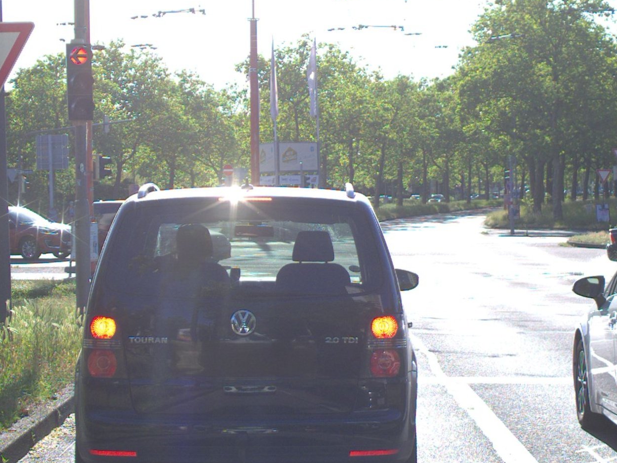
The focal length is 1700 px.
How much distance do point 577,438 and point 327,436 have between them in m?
3.88

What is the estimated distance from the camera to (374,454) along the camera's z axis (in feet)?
26.2

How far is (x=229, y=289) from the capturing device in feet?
32.1

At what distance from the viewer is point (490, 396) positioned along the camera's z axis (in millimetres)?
13805

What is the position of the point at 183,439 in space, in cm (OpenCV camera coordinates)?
(-59, 97, 800)

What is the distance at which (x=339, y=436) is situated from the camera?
792cm

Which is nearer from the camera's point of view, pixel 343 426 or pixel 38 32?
pixel 343 426

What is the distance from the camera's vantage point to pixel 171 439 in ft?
26.2

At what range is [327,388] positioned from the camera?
7890 mm

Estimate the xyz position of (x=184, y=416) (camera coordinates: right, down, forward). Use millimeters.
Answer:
(-585, 864, 7994)

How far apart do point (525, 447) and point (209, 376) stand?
3.41m

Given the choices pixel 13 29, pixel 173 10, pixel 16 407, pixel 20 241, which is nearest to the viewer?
pixel 16 407

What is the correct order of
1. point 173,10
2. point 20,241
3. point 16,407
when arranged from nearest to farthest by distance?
point 16,407 < point 173,10 < point 20,241

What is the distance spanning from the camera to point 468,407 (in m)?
13.2

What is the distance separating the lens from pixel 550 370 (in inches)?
638

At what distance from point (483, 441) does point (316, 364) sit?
3.49 m

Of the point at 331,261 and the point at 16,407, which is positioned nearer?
the point at 331,261

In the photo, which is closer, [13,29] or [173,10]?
[13,29]

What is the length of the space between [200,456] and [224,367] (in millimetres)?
427

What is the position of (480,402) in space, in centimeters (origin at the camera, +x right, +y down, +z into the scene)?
(134, 131, 1318)

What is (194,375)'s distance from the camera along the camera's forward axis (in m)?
7.84

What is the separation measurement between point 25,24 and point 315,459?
24.8 ft

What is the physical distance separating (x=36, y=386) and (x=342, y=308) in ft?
17.6
